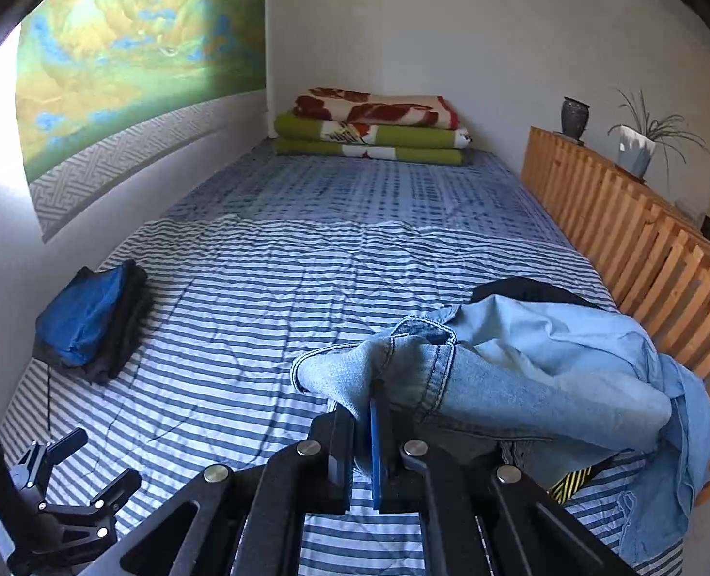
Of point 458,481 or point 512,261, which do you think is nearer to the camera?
point 458,481

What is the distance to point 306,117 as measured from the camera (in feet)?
3.860

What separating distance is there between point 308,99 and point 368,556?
1.467 meters

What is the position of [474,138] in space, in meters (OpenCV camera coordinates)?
(0.645, -0.832, 1.434)

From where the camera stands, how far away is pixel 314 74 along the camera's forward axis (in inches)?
54.14

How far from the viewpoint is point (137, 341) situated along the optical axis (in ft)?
1.421

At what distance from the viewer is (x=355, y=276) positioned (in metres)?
0.563

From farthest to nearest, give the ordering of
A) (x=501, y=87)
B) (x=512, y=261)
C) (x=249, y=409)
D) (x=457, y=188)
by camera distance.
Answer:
(x=501, y=87)
(x=457, y=188)
(x=512, y=261)
(x=249, y=409)

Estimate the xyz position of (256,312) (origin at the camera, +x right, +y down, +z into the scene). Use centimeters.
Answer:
(-16.5, 3.9, 49.0)

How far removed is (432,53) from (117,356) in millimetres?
1762

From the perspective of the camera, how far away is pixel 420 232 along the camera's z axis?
0.703 metres

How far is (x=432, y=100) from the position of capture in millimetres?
1307

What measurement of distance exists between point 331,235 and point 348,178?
1.454 ft

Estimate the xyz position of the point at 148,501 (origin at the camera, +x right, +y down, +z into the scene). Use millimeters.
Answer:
(-257, 253, 236)

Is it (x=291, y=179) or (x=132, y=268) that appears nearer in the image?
(x=132, y=268)

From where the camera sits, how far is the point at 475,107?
52.33 inches

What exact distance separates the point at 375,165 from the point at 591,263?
87.1 centimetres

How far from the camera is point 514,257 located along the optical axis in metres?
0.627

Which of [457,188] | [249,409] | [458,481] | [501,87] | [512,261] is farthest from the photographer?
[501,87]

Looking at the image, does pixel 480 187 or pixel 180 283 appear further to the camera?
pixel 480 187

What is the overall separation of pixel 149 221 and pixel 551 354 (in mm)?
1080

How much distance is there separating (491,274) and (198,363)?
0.553 metres

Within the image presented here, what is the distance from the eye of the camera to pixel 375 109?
112.6 cm
